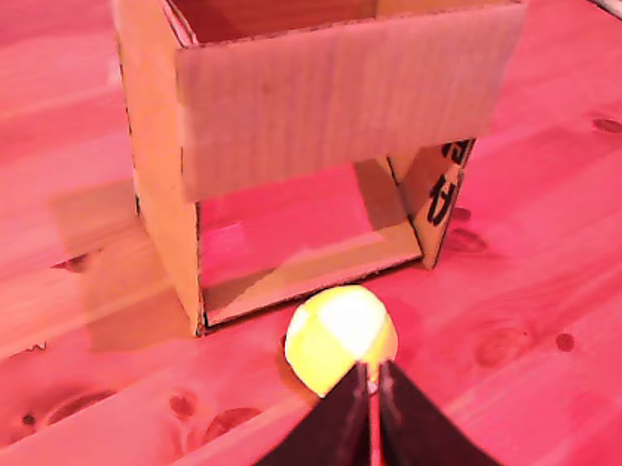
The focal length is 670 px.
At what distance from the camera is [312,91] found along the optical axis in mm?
265

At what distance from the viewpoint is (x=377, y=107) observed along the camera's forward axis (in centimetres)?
28.5

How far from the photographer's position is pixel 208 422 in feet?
1.06

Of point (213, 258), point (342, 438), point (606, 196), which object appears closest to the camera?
point (342, 438)

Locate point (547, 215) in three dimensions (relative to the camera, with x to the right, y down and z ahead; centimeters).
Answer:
(15.8, -1.1, 44.1)

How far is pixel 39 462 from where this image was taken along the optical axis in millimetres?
304

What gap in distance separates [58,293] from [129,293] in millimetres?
37

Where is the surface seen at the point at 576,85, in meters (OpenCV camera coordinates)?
(0.224, -0.125, 0.556)

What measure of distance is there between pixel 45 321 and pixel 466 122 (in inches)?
9.29

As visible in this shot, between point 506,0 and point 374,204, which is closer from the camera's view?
point 506,0

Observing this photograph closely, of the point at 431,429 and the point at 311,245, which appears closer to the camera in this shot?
the point at 431,429

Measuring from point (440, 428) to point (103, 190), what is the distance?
1.185 feet

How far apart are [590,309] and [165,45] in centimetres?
28.3

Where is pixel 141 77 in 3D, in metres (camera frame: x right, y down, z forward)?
(-0.074, -0.068, 0.299)

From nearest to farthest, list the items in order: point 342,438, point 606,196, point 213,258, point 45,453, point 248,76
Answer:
point 342,438 < point 248,76 < point 45,453 < point 213,258 < point 606,196

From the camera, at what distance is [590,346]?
0.37m

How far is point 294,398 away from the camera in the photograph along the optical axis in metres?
0.33

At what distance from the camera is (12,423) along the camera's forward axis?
0.32m

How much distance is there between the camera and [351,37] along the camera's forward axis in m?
0.26

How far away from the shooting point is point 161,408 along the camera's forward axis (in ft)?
1.07

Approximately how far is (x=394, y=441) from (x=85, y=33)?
520 millimetres

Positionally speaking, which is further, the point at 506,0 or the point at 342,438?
the point at 506,0

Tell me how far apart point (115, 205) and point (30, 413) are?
139 mm
